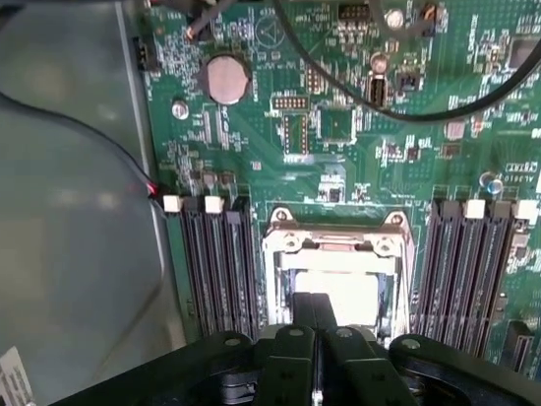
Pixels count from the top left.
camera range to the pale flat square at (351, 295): 7.9 inches
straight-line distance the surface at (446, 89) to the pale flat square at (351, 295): 4.3 inches
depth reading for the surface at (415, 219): 7.3 inches
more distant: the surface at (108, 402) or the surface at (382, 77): the surface at (382, 77)
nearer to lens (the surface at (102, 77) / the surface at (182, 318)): the surface at (102, 77)
